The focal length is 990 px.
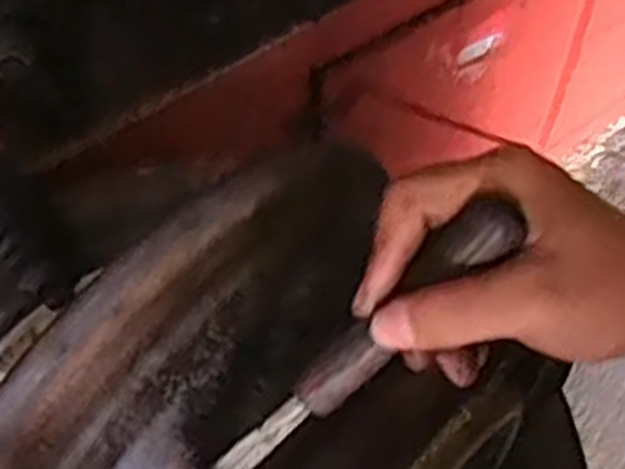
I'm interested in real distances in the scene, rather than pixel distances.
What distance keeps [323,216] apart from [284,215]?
24mm

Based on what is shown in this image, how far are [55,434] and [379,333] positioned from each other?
0.151 metres

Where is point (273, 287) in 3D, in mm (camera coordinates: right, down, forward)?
(-17, 23, 443)

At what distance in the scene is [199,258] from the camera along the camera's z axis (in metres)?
0.433

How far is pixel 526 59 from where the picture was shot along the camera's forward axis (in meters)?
1.252

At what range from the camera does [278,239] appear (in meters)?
0.451

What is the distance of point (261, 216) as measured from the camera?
17.74 inches

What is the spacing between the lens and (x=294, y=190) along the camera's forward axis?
470mm

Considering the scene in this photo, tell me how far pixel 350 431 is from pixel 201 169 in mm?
488

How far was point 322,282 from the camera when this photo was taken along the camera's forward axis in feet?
1.483

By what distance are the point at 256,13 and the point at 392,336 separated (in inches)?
27.02

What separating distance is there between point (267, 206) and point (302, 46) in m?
0.537

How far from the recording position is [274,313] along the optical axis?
0.440 metres

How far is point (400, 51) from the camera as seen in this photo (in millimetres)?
1104

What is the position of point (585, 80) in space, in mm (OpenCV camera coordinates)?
(513, -289, 1820)

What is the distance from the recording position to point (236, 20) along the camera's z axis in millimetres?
977

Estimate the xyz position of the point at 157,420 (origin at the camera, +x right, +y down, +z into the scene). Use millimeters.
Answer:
(-63, 76, 411)
